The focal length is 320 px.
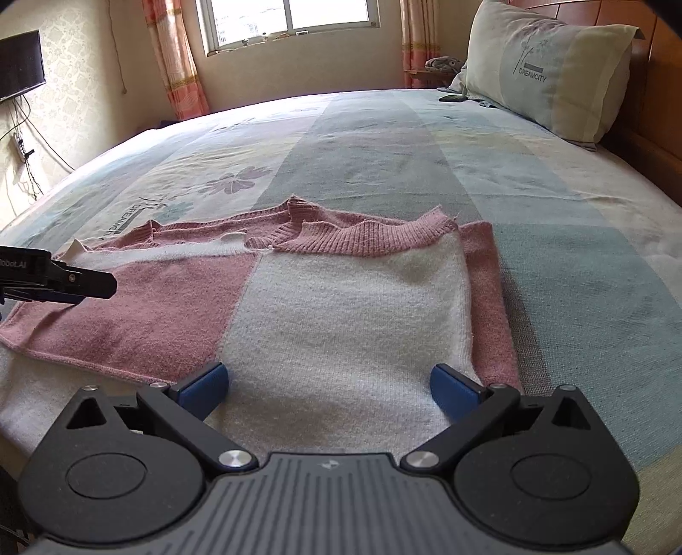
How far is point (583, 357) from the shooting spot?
144 mm

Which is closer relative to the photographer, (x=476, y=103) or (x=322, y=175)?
(x=322, y=175)

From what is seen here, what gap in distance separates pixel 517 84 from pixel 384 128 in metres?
0.42

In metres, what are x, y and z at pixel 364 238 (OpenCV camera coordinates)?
(0.023, -0.037, 0.222)

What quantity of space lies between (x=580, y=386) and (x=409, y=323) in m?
0.11

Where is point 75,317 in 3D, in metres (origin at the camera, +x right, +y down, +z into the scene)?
(-0.204, 0.021, 0.190)

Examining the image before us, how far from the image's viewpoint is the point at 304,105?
94.1 cm

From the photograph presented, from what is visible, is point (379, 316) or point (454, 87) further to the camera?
point (454, 87)

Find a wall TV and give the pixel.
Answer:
[21, 64]

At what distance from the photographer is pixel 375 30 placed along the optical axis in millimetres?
1797

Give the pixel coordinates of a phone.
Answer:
[453,98]

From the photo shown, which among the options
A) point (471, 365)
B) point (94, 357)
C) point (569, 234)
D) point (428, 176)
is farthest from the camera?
point (428, 176)

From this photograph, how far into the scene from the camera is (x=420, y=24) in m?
1.50

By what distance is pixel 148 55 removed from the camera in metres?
1.80

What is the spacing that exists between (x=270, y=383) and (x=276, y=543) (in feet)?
0.37

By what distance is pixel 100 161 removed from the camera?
3.137ft

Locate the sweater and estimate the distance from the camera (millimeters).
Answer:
[341, 308], 179 millimeters

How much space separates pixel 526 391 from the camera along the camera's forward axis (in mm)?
139

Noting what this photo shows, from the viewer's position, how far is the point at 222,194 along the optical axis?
0.39 m

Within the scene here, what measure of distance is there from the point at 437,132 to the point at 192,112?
7.841 ft
